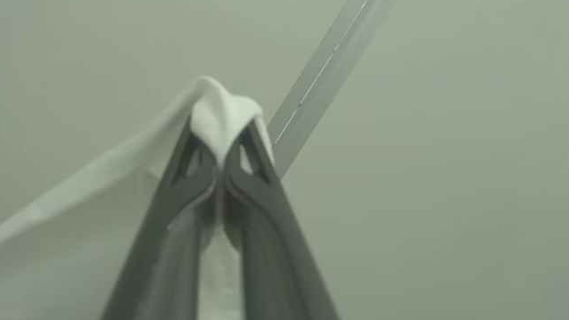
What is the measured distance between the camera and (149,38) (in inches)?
21.12

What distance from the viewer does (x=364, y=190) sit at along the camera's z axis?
31.43 inches

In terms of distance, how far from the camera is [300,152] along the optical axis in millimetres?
717

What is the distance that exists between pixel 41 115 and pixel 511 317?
3.480 ft

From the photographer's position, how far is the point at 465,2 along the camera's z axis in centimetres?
75.4

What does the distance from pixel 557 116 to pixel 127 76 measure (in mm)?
832

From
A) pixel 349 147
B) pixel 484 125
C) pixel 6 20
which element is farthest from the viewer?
pixel 484 125

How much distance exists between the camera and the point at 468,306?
3.339 ft

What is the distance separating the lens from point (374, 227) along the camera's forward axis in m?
0.838

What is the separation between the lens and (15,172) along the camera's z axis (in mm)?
509

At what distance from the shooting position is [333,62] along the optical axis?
0.684 m

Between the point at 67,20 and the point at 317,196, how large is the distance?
1.573ft

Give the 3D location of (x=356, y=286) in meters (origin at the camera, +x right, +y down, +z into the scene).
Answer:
(0.125, 0.226, 0.866)

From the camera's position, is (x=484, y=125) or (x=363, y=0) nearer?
(x=363, y=0)

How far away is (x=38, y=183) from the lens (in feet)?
1.732

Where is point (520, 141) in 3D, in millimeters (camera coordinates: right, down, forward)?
(443, -41, 918)

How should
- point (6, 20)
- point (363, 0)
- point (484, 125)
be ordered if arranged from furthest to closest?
point (484, 125)
point (363, 0)
point (6, 20)

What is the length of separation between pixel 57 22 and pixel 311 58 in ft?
1.214

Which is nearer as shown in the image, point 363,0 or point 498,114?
point 363,0

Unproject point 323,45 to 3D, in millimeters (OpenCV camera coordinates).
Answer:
(59, -175, 669)

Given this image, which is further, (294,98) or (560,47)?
(560,47)

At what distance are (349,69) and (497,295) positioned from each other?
0.641 meters

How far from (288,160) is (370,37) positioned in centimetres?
23.3
